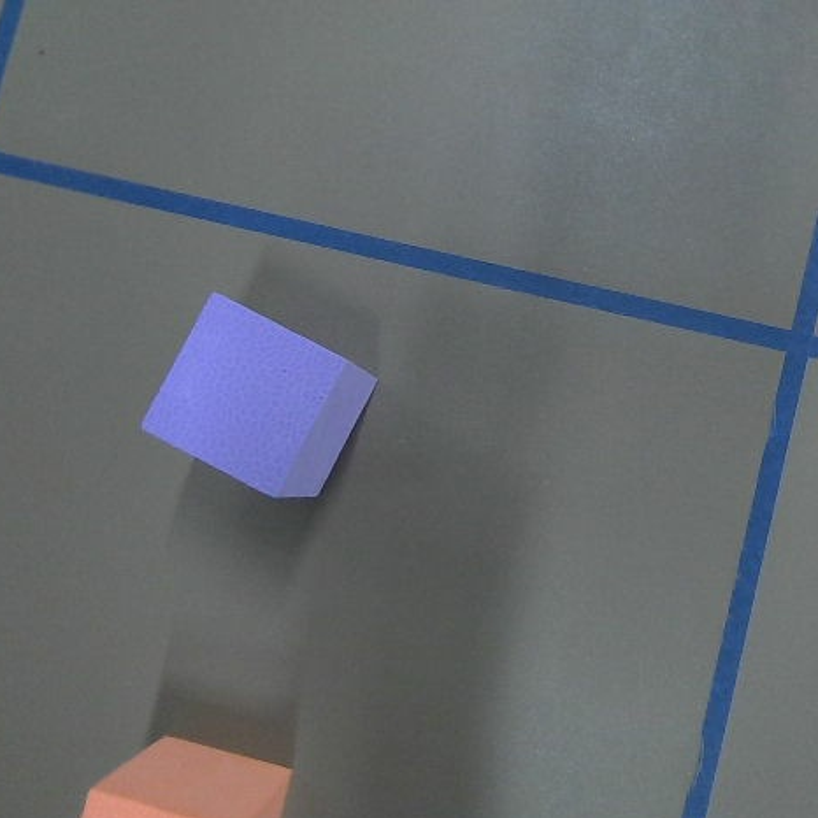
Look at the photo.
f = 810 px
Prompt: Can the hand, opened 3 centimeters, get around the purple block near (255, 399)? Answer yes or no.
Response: no

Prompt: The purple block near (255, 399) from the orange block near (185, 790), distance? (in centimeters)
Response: 16.0 centimeters

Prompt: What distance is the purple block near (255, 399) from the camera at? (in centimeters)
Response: 31.6 centimeters

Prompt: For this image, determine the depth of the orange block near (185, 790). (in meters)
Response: 0.324 meters

